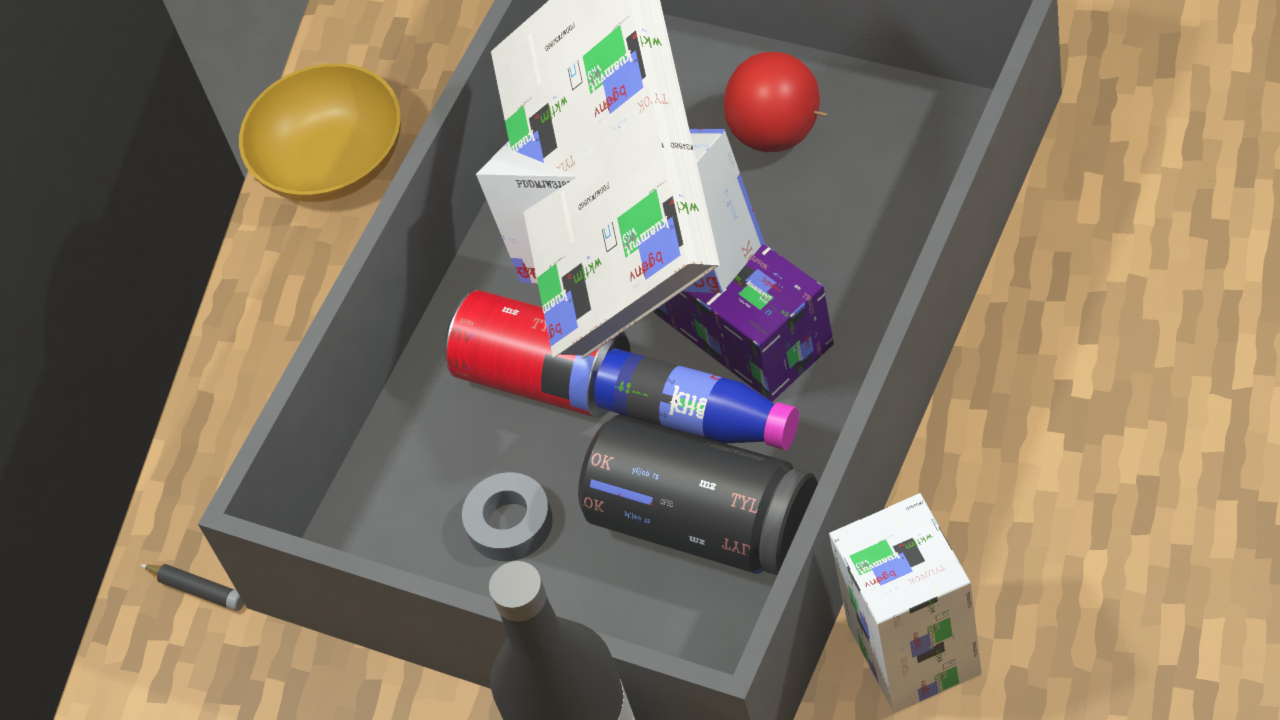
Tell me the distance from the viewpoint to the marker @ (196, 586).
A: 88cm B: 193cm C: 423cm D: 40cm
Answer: B
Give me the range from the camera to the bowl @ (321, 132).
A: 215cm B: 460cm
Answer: A
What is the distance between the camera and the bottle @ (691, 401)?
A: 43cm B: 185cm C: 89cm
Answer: B
